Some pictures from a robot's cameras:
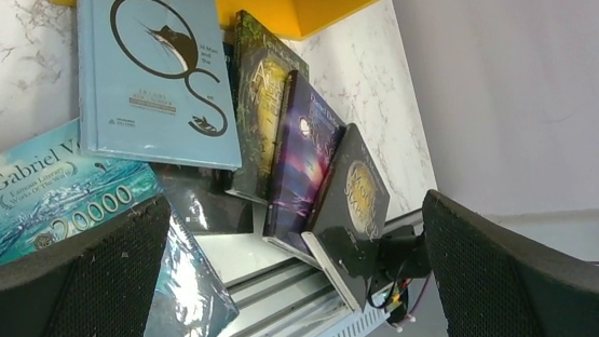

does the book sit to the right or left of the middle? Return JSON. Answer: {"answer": "left"}
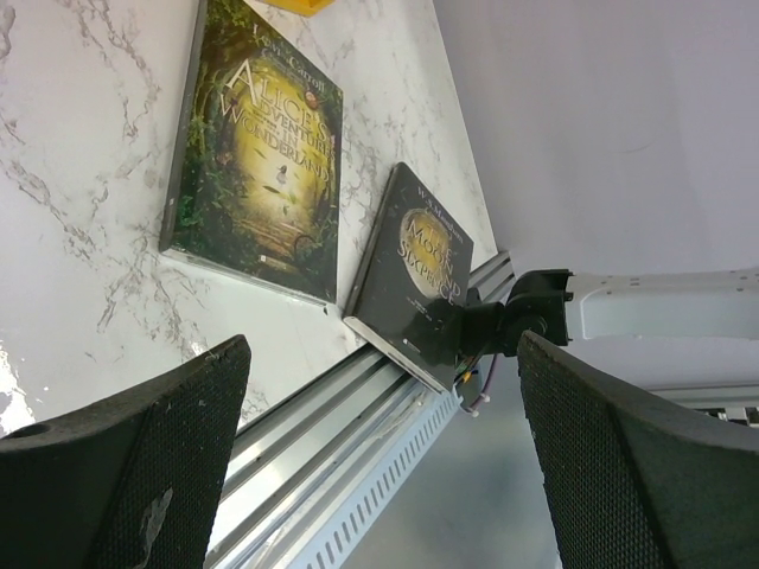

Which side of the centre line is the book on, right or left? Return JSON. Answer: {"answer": "left"}
